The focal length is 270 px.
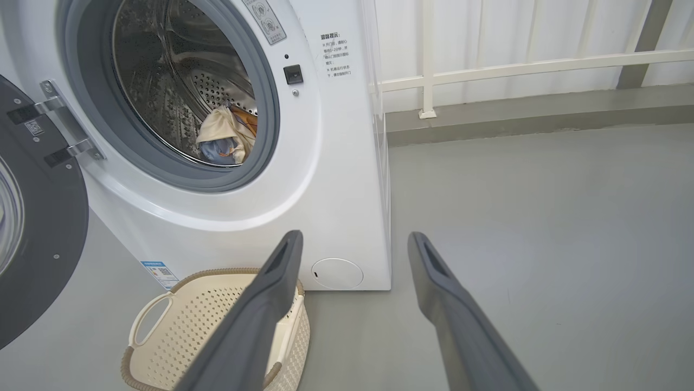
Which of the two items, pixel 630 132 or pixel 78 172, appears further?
pixel 630 132

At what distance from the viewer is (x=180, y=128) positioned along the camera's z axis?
2.006 ft

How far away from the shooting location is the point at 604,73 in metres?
1.083

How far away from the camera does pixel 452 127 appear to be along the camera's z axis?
1056 mm

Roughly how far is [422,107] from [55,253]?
1.143 meters

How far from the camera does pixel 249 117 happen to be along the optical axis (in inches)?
20.07

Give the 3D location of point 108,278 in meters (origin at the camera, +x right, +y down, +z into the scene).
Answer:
(-0.707, 0.248, 0.764)

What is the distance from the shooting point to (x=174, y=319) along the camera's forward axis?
493 mm

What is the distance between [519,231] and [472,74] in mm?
679

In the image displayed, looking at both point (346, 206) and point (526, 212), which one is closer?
point (346, 206)

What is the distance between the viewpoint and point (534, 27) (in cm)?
94.3

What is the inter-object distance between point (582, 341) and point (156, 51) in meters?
0.995

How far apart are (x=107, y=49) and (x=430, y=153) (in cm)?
94.8

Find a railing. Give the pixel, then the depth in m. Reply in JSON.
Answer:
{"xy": [514, 67], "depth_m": 1.010}

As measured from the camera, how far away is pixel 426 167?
3.155 ft

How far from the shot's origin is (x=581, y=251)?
22.01 inches

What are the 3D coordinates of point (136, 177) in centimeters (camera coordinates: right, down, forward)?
(-37.6, -3.1, 46.7)

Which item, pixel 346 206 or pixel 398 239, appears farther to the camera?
pixel 398 239
